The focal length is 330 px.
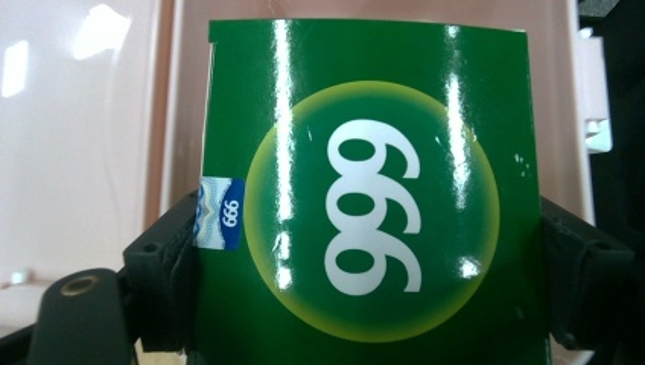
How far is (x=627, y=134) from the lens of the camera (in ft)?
0.80

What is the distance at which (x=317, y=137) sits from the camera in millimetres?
74

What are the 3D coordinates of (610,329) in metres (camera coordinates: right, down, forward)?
(0.057, 0.029, 0.065)

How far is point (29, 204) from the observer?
16.0 cm

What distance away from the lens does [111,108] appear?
16.7 cm

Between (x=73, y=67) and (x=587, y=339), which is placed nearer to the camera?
(x=587, y=339)

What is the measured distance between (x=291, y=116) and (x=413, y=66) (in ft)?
0.10

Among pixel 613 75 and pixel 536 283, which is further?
pixel 613 75

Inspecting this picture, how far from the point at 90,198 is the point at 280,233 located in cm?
13.7

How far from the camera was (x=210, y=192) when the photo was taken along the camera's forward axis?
0.07m

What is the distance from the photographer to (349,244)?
0.236ft

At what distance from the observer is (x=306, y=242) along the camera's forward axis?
0.236ft

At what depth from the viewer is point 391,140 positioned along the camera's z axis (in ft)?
0.24

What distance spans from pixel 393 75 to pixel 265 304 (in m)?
0.06

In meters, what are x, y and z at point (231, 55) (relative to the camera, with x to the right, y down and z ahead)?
(-0.021, -0.030, 0.076)

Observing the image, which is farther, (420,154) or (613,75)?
(613,75)
